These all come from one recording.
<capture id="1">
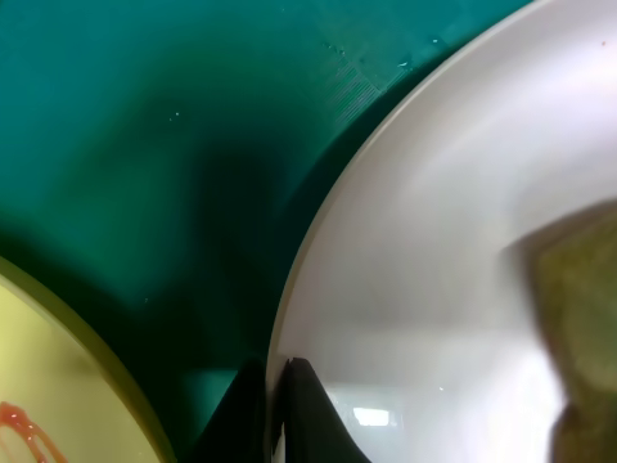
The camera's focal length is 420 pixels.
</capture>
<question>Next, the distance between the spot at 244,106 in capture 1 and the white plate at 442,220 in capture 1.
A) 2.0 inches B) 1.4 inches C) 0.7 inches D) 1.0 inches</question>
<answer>A</answer>
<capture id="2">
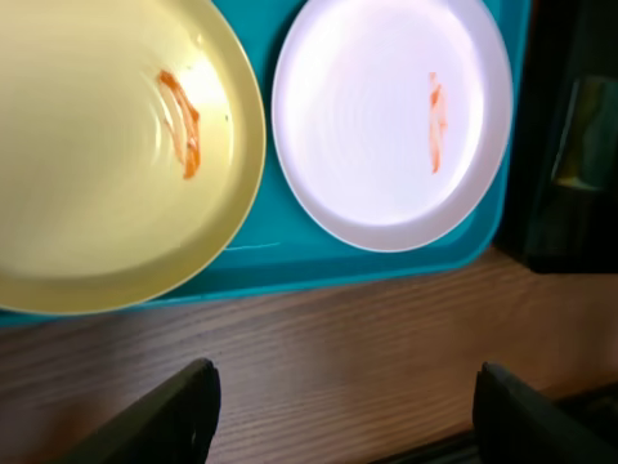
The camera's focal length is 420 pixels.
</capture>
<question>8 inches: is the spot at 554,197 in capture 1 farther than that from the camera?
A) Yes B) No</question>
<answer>B</answer>
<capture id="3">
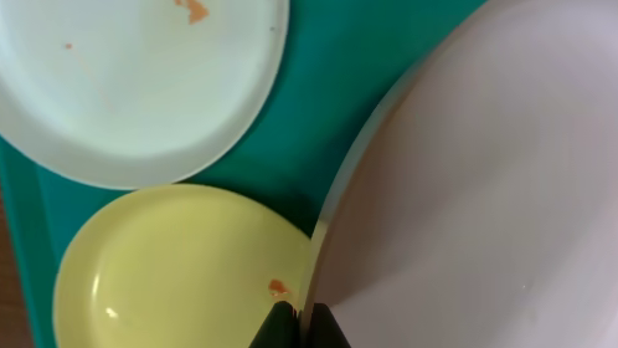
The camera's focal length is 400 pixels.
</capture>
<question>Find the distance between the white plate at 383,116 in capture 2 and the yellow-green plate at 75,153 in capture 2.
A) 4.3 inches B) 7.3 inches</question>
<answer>B</answer>
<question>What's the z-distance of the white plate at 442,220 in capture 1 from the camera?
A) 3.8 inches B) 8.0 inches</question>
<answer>A</answer>
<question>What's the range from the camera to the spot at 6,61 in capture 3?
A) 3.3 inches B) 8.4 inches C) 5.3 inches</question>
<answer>B</answer>
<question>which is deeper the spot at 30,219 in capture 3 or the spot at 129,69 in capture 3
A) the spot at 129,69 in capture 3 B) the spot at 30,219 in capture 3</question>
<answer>B</answer>
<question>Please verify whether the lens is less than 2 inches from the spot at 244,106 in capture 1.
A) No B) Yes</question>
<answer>A</answer>
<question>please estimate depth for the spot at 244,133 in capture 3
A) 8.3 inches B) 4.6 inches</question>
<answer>A</answer>
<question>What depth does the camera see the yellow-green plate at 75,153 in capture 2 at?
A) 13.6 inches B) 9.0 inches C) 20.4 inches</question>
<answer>B</answer>
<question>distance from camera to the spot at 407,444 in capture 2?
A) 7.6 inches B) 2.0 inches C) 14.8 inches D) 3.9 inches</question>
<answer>C</answer>
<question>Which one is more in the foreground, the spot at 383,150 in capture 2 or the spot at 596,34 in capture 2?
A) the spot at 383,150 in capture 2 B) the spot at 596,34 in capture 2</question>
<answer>A</answer>
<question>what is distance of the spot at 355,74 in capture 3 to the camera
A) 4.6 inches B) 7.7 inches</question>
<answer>B</answer>
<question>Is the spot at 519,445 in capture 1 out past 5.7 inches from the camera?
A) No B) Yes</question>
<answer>A</answer>
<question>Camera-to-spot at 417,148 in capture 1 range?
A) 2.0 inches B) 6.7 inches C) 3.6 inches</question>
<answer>C</answer>
